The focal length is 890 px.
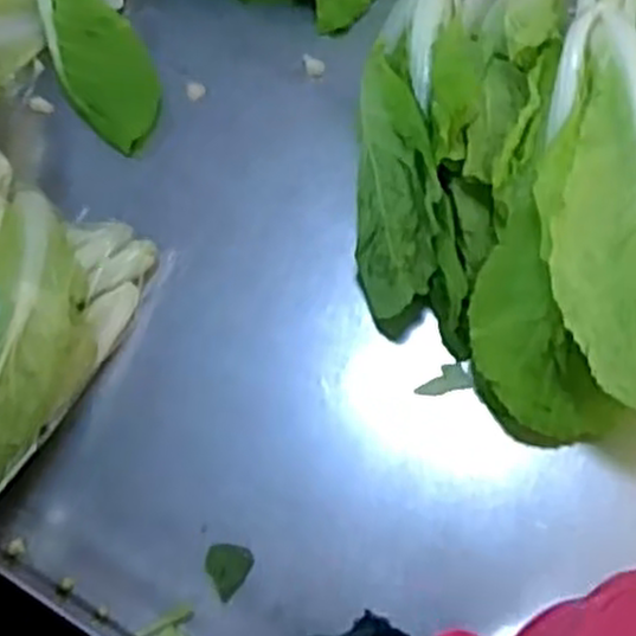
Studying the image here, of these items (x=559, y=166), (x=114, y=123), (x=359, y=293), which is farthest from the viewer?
(x=114, y=123)

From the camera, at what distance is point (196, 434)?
595 millimetres

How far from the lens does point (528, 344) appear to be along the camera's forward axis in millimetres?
553

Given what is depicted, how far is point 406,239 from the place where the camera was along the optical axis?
22.43 inches

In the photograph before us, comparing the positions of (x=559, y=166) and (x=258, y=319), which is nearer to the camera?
(x=559, y=166)

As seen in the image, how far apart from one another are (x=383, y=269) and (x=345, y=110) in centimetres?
15.2

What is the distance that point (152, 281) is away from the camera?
0.625m

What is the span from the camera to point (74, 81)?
0.686 meters

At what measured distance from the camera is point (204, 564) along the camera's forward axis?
0.568m

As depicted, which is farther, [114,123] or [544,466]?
[114,123]

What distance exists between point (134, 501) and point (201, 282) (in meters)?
0.148

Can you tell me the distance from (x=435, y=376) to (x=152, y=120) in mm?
293

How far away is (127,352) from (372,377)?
6.60 inches

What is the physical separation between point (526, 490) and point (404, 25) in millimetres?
345

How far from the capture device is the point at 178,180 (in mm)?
658

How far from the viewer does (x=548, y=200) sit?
541 mm

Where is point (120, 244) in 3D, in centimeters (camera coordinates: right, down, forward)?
(-13.3, -5.1, 60.6)

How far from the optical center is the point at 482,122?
0.571 m

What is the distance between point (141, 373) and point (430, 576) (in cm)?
22.6

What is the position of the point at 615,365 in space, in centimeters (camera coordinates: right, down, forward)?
(17.0, 2.6, 51.0)

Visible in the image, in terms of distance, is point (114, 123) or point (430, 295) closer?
point (430, 295)

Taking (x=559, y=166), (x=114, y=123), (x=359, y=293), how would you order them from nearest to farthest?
1. (x=559, y=166)
2. (x=359, y=293)
3. (x=114, y=123)

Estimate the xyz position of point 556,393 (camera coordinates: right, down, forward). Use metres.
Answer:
(0.147, 0.045, 0.553)
